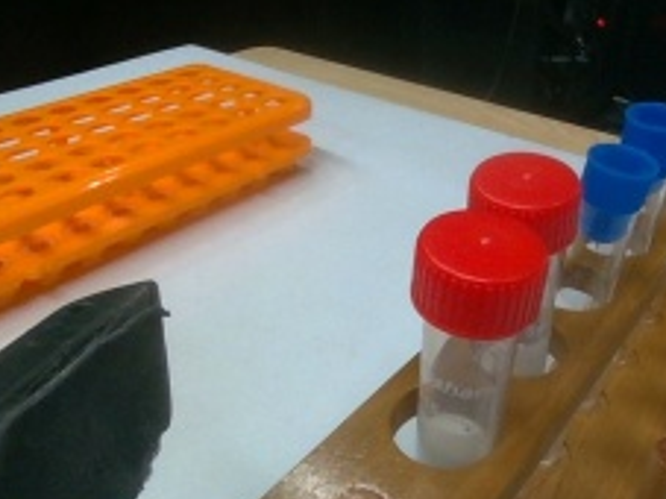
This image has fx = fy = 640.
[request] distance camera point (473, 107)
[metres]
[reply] That's 0.568 metres.
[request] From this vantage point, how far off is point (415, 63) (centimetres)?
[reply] That's 164.7 centimetres.
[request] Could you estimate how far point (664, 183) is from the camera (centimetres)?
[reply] Somewhere near 15.7 centimetres.
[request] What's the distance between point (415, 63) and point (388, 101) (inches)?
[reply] Roughly 44.3 inches.
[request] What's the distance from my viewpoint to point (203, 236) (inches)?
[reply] Its depth is about 14.4 inches.
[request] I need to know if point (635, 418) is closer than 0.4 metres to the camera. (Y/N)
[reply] Y
